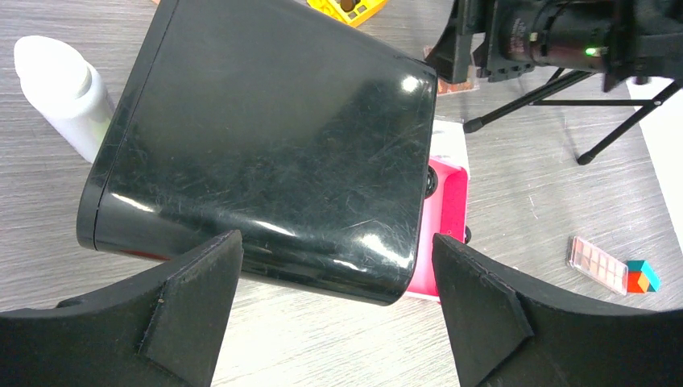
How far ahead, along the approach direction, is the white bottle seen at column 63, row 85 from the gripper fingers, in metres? 0.105m.
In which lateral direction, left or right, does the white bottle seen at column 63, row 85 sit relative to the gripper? Left.
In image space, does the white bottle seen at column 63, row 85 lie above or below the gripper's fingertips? Above.
